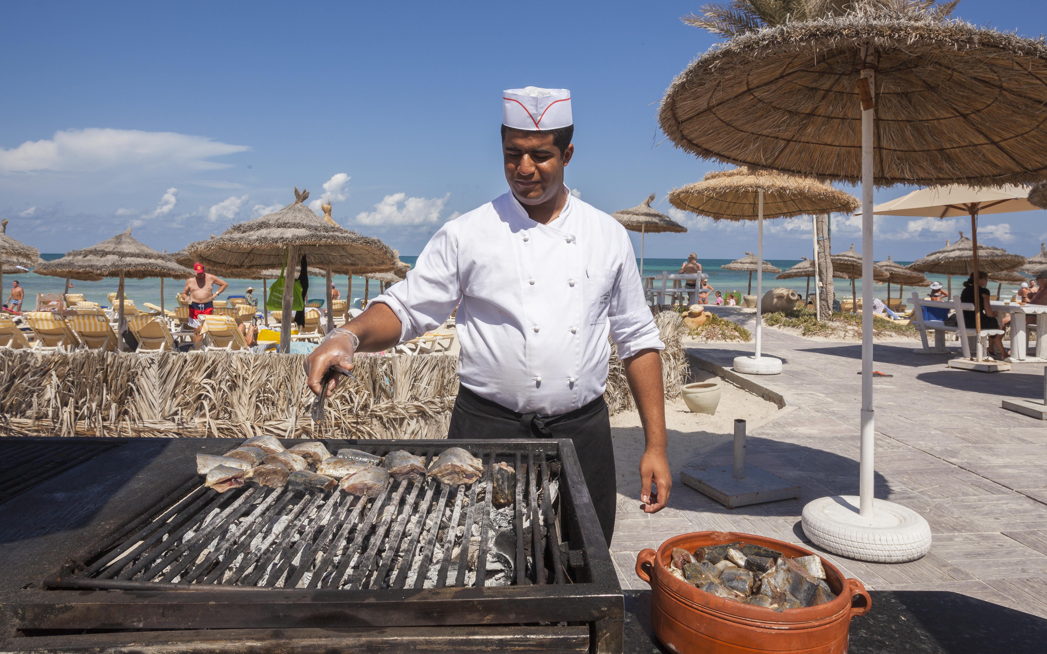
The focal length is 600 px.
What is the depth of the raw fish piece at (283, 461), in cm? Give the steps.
Edge pixels: (264, 456), (306, 467)
Real size ≈ 12.6 cm
Size in pixels = √((306 − 264)² + (467 − 456)²) = 43 px
Depth = focal length × real size ÷ size in pixels = 600 × 12.6 ÷ 43 = 175.8 cm
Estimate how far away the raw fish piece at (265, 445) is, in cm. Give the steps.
Edge pixels: (247, 438), (284, 450)
Real size ≈ 11.7 cm
Size in pixels = √((284 − 247)² + (450 − 438)²) = 39 px
Depth = focal length × real size ÷ size in pixels = 600 × 11.7 ÷ 39 = 180.0 cm
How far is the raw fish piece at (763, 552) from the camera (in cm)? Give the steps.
Edge pixels: (740, 548), (781, 556)
Real size ≈ 12.8 cm
Size in pixels = √((781 − 740)² + (556 − 548)²) = 42 px
Depth = focal length × real size ÷ size in pixels = 600 × 12.8 ÷ 42 = 182.9 cm
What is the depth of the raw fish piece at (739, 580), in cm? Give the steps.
Edge pixels: (719, 578), (753, 578)
Real size ≈ 9.3 cm
Size in pixels = 753 − 719 = 34 px
Depth = focal length × real size ÷ size in pixels = 600 × 9.3 ÷ 34 = 164.1 cm
